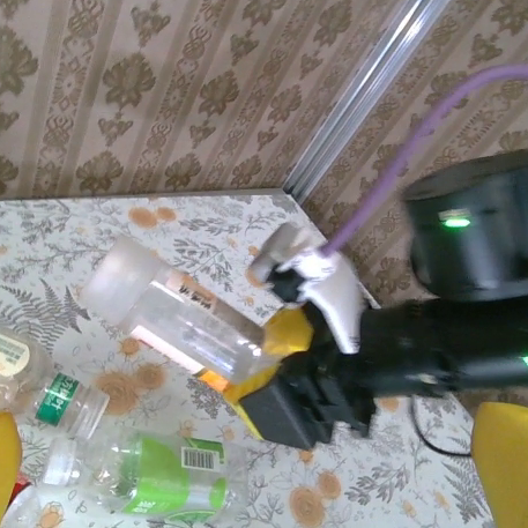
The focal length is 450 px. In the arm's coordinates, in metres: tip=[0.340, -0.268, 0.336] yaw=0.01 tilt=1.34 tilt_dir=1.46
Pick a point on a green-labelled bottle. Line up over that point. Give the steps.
Green-labelled bottle: at (143, 473)
Spot straight below the gripper: below the image
Offset right in the image ≈ 0.046 m
Offset up in the image ≈ 0.106 m
Image right, in the arm's axes = (cos(yaw), sin(yaw)) = (cos(0.01), sin(0.01)) = (1.000, 0.010)
Image up, in the arm's axes = (-sin(yaw), cos(yaw)) = (-0.010, 1.000)
Move = offset right × image right + offset up × image up = 0.046 × (1.000, 0.010) + 0.106 × (-0.010, 1.000) = (0.045, 0.106) m
New position = tip + move = (0.340, -0.268) + (0.045, 0.106) = (0.385, -0.162) m
Length of the move = √(0.045² + 0.106²) = 0.115 m
Already lined up (within 0.02 m)? 0.115 ≥ 0.02, so no
